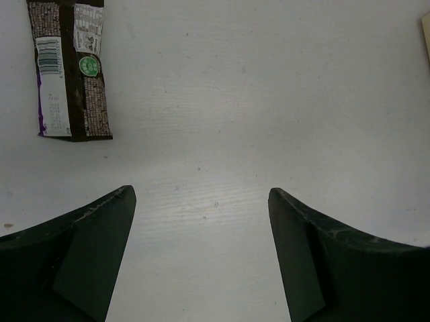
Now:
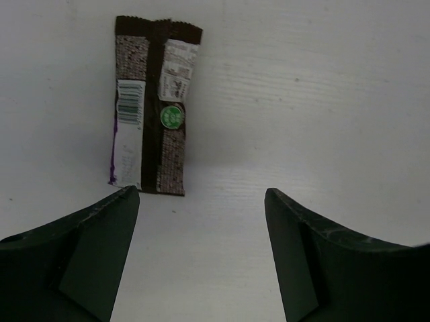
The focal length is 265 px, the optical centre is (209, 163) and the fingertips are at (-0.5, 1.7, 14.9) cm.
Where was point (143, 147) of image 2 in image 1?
[67, 93]
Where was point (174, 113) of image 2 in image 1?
[91, 63]
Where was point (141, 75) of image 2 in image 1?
[56, 32]
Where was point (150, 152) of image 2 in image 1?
[75, 98]
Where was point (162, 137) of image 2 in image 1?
[83, 83]
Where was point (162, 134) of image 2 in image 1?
[83, 81]
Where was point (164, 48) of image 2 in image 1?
[73, 9]
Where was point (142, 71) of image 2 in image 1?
[57, 28]
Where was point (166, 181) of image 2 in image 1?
[94, 123]
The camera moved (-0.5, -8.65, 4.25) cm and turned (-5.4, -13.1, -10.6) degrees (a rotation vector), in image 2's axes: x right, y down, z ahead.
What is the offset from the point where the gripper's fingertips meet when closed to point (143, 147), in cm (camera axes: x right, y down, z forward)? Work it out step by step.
In image 1: (67, 93)
Lens distortion: small
With the camera's turn undone = (67, 93) rotated by (5.4, 13.1, 10.6) degrees = (150, 54)
Parallax in y = 54 - 147 = -93 px
Pixels from centre = 54 - 163 = -109 px
Depth = (focal length * move down - pixels from centre * move ahead) / parallax = (265 * (-8.65) - (-109) * 4.25) / (-93) = (-2292.25 - (-463.25)) / (-93) = -1829 / (-93) = 19.7 cm
Right of the camera = (x - centre x) * depth / focal length = (143 - 209) * 19.7 / 265 = -4.9 cm
Down from the camera = (y - centre y) * depth / focal length = (147 - 163) * 19.7 / 265 = -1.2 cm
Offset = (right, down, depth) - fingertips = (-4.9, -1.2, 19.7) - (-0.5, 1.7, 14.9) = (-4.4, -2.9, 4.8) cm
Would the fingertips close on that exact spot? no
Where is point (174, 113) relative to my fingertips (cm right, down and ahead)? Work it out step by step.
In image 1: (91, 63)
Lens distortion: small
With the camera's turn undone = (91, 63) rotated by (5.4, 13.1, 10.6) degrees = (176, 27)
Parallax in y = 27 - 113 = -86 px
Pixels from centre = 27 - 163 = -136 px
Depth = (focal length * move down - pixels from centre * move ahead) / parallax = (265 * (-8.65) - (-136) * 4.25) / (-86) = (-2292.25 - (-578)) / (-86) = -1714.25 / (-86) = 19.9 cm
Right of the camera = (x - centre x) * depth / focal length = (174 - 209) * 19.9 / 265 = -2.6 cm
Down from the camera = (y - centre y) * depth / focal length = (113 - 163) * 19.9 / 265 = -3.8 cm
Offset = (right, down, depth) - fingertips = (-2.6, -3.8, 19.9) - (-0.5, 1.7, 14.9) = (-2.1, -5.5, 5.0) cm
Would the fingertips close on that exact spot? no
